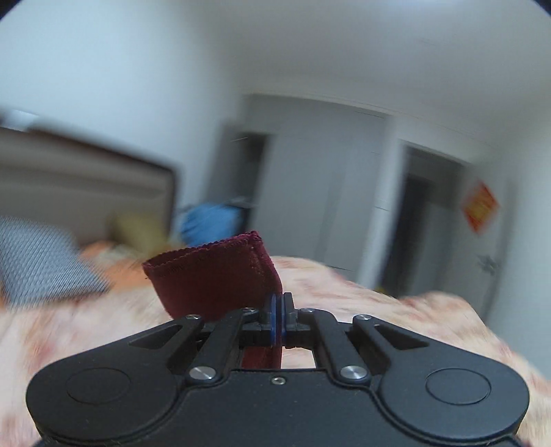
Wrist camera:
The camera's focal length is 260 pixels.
Taking the spot at pixel (495, 231) as the closer one, how much farther is the spot at pixel (206, 169) (cm)? Answer in a sentence. -> Depth-wise, the spot at pixel (206, 169) exceeds the spot at pixel (495, 231) by 85 cm.
does the spot at pixel (488, 167) exceed 300 cm in distance from the camera -> No.
What's the camera depth reading for the spot at pixel (342, 240) (cm)? Answer in a sentence. -> The estimated depth of the spot at pixel (342, 240) from the camera is 268 cm.
Depth check: which is nearer the camera, the spot at pixel (284, 45) or the spot at pixel (283, 141)? Answer in a sentence. -> Between the spot at pixel (284, 45) and the spot at pixel (283, 141), the one closer to the camera is the spot at pixel (284, 45).
What's the distance between the spot at pixel (206, 169) and the spot at pixel (283, 141) (cm)? Answer in a sentence. -> The distance separating the spot at pixel (206, 169) and the spot at pixel (283, 141) is roughly 93 cm.
How far are the spot at pixel (342, 240) and the spot at pixel (488, 167) from each other (cm)? Answer in a sentence. -> The vector from the spot at pixel (342, 240) to the spot at pixel (488, 167) has a length of 178 cm.
Distance, the spot at pixel (284, 45) to the spot at pixel (291, 197) (cm)? Answer in a sentence. -> The segment joining the spot at pixel (284, 45) and the spot at pixel (291, 197) has a length of 168 cm.
